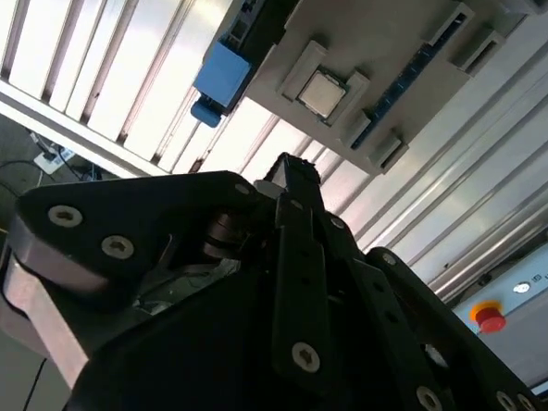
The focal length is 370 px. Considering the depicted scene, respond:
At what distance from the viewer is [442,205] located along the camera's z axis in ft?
1.334

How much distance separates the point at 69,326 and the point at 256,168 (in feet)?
1.085

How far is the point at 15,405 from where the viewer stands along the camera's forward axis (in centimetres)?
118.3

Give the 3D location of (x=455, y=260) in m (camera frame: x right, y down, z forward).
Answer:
(0.223, 0.067, 0.450)

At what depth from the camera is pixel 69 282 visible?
0.070m

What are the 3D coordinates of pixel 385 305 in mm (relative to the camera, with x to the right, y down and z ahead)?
(27, 24, 88)

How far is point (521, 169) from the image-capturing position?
1.246ft

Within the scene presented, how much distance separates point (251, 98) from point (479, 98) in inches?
8.44

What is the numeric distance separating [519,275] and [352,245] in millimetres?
381

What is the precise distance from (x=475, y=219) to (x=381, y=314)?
388mm

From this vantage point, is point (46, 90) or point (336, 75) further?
point (46, 90)

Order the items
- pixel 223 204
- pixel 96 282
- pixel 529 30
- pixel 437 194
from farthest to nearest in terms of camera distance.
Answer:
pixel 437 194
pixel 529 30
pixel 223 204
pixel 96 282

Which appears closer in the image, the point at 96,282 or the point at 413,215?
the point at 96,282

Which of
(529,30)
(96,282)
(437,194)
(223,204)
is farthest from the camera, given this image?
(437,194)

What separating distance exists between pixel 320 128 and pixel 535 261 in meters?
0.277

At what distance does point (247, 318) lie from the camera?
2.96 inches

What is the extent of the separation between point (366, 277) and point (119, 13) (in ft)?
1.084

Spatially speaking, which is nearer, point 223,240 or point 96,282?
point 96,282

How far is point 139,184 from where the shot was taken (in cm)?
9.7

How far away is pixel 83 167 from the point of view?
131.2 cm

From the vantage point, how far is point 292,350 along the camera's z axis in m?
0.065

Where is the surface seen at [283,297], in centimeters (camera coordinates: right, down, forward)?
(0.2, 1.9, 7.6)

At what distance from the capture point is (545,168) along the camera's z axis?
1.240 ft
